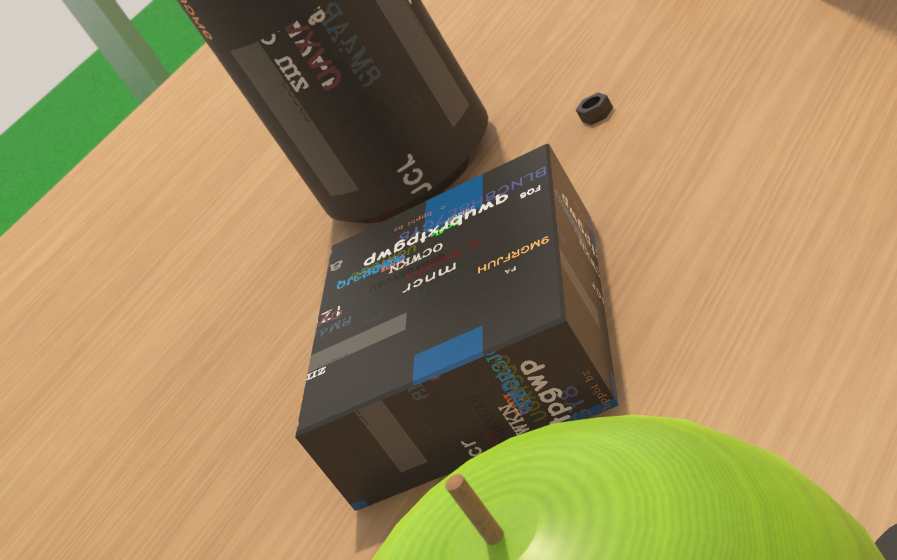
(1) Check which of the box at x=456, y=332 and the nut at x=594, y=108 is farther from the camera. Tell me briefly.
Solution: The nut lies farther out.
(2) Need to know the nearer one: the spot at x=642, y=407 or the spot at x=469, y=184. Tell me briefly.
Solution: That's the spot at x=642, y=407.
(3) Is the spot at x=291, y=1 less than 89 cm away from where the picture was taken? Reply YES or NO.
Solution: YES
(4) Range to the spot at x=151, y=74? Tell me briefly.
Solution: 237.9 cm or so.
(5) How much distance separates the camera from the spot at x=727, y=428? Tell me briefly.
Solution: 25.5 cm or so.
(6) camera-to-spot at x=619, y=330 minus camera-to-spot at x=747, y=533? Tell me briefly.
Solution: The spot at x=619, y=330 is farther by 15.8 cm.
